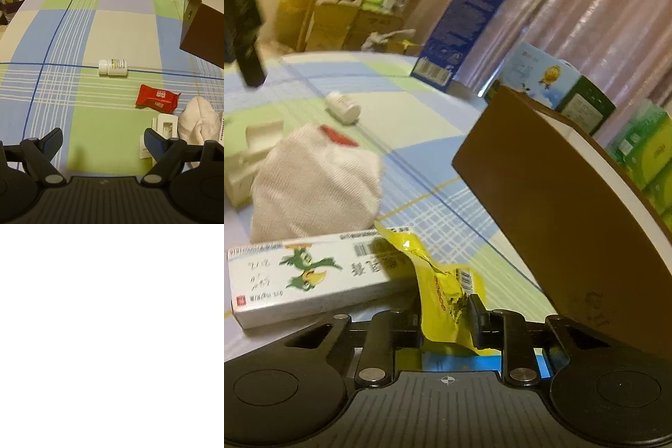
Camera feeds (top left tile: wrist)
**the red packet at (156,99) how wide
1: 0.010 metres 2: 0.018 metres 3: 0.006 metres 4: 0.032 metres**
4: 0.032 metres

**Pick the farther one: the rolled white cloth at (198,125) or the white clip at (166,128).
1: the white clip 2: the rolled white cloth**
1: the white clip

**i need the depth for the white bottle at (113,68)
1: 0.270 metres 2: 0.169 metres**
1: 0.270 metres

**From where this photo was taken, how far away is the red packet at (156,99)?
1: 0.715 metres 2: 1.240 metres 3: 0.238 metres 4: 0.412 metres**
3: 0.238 metres

